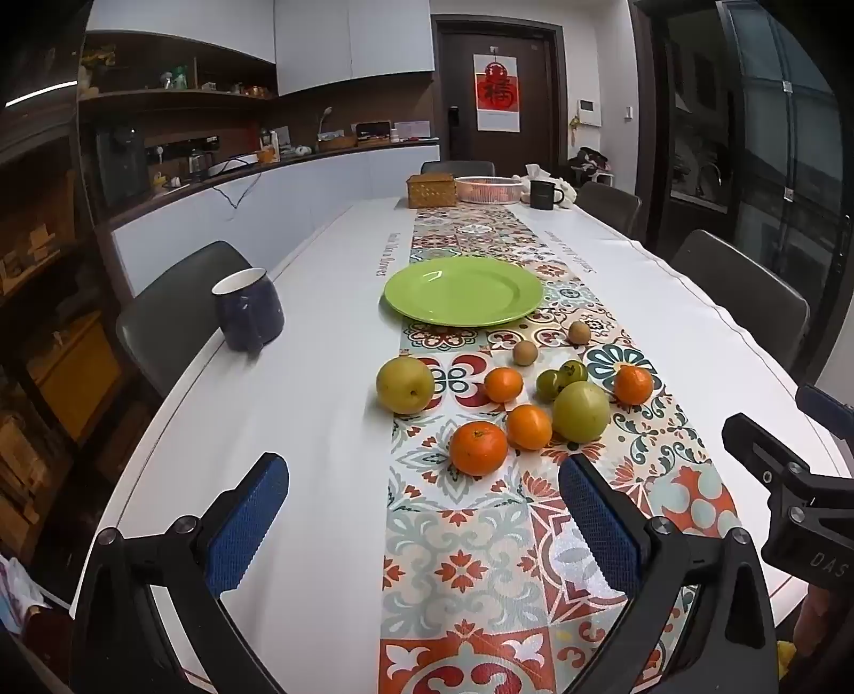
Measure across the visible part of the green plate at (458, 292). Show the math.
Actual size ≈ 21.7 cm
Edges: (384, 291), (542, 291)
Size in pixels = 542 - 384 = 158 px
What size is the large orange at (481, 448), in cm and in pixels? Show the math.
Actual size ≈ 4.1 cm
Edges: (449, 448), (507, 448)
Size in pixels = 507 - 449 = 58 px
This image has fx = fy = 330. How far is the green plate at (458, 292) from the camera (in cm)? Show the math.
Depth = focal length · actual size / size in pixels = 330 · 21.7 / 158 = 45.3 cm
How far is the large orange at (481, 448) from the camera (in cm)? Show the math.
Depth = focal length · actual size / size in pixels = 330 · 4.1 / 58 = 23.3 cm
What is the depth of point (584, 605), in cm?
14.4
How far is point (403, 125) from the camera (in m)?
1.823
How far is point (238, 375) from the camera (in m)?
0.350
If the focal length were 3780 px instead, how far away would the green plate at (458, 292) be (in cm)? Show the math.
Depth = focal length · actual size / size in pixels = 3780 · 21.7 / 158 = 519.2 cm
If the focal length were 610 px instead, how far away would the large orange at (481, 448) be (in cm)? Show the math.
Depth = focal length · actual size / size in pixels = 610 · 4.1 / 58 = 43.1 cm
